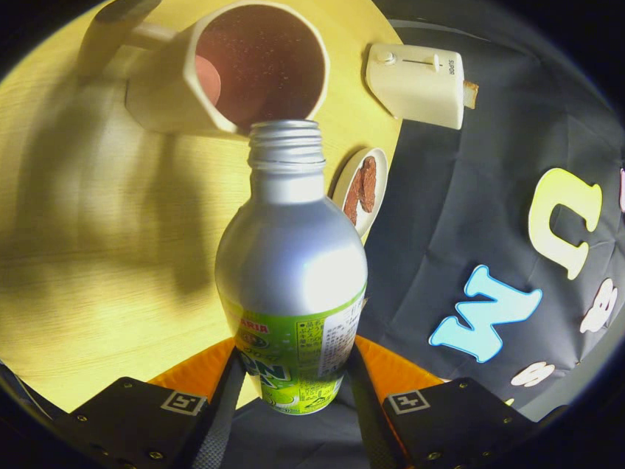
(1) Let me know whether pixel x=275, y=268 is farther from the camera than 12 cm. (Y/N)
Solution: N.
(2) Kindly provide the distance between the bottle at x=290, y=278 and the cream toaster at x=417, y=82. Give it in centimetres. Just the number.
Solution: 39.8
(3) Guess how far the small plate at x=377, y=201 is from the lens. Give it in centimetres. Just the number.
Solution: 58.6
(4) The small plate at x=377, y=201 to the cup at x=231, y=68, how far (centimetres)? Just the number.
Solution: 49.7
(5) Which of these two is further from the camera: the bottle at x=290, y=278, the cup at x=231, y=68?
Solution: cup
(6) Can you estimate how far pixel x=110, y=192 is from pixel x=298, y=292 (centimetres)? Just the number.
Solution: 17.8
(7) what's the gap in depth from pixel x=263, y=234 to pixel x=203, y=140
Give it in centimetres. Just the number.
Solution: 11.3
